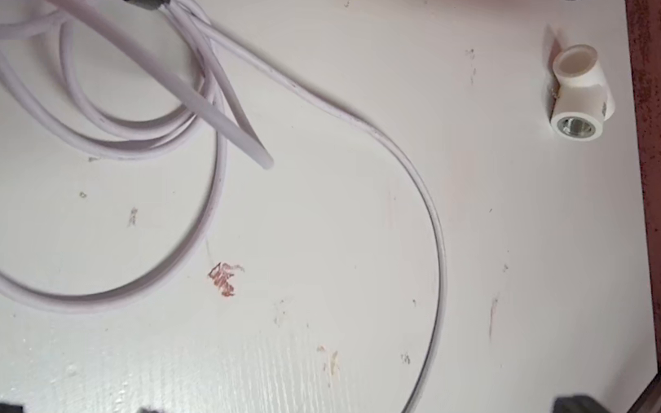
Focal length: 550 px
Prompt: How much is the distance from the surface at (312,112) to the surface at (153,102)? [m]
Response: 0.089

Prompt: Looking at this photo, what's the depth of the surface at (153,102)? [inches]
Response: 8.2

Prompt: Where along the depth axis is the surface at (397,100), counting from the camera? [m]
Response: 0.325

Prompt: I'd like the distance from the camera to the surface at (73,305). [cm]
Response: 19.0

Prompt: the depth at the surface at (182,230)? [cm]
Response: 22.3

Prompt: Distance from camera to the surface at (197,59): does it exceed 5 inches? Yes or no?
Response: yes

